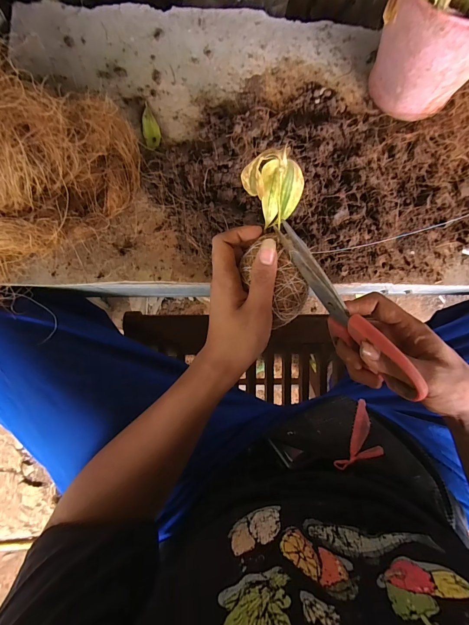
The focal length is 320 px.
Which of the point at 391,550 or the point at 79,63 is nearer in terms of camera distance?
the point at 391,550

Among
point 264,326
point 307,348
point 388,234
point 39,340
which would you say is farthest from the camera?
point 307,348

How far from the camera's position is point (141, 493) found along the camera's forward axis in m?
0.30

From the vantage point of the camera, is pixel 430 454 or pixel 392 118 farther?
pixel 392 118

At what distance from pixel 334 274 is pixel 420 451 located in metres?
0.24

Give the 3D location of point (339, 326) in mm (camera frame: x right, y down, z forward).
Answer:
(97, 13, 296)

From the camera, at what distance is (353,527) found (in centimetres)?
27.6

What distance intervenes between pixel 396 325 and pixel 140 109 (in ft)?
1.36

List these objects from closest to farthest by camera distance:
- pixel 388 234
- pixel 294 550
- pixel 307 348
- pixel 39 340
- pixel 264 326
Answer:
pixel 294 550, pixel 264 326, pixel 39 340, pixel 388 234, pixel 307 348

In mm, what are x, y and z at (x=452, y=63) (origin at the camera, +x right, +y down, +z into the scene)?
(239, -272, 351)

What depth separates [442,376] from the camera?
258 mm

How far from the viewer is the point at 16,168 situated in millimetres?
284

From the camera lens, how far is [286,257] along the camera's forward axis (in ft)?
0.96

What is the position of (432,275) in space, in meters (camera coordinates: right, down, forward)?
(0.268, -0.050, 0.433)

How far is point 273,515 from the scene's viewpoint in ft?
0.85

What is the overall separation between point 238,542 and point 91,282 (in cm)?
31.5

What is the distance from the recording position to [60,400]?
0.38 metres

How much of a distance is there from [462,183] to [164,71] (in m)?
0.43

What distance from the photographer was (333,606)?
0.21 m

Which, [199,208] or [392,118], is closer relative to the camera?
[199,208]

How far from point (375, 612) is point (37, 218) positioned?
41.0cm

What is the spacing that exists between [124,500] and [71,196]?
313 millimetres

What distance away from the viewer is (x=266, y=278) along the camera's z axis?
28.1 centimetres
